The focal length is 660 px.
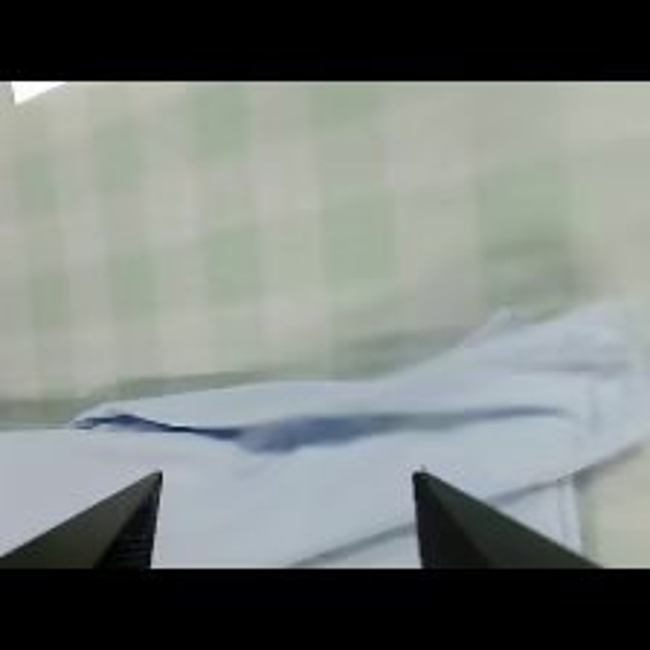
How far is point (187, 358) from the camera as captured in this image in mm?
403

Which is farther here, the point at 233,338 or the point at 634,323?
the point at 233,338

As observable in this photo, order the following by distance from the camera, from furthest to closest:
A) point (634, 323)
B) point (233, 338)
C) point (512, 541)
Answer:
point (233, 338) → point (634, 323) → point (512, 541)

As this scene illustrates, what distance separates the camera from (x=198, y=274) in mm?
393

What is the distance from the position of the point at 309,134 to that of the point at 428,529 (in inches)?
9.27

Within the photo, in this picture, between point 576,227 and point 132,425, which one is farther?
point 132,425

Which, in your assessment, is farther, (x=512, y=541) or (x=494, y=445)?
(x=494, y=445)

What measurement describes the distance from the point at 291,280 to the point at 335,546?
0.480ft

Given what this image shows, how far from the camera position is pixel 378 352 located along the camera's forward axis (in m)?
0.338

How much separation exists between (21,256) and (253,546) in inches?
10.32

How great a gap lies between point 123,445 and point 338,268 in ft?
0.624

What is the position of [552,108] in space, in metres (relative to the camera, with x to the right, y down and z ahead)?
(0.117, -0.109, 0.288)

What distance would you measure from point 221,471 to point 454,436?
143 mm

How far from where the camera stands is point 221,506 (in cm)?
39.7

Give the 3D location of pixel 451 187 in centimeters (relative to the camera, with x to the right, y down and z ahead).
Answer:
(7.9, -8.2, 31.3)

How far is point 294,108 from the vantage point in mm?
350

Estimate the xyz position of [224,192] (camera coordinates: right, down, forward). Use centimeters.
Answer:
(-3.3, -9.6, 37.9)

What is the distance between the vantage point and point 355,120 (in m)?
0.334

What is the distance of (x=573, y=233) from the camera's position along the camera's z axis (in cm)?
28.8

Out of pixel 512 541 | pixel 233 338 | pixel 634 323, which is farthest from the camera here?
pixel 233 338

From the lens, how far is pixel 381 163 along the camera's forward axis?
32.9cm

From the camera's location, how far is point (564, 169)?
0.287 meters

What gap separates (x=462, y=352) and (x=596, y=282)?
6.5 centimetres
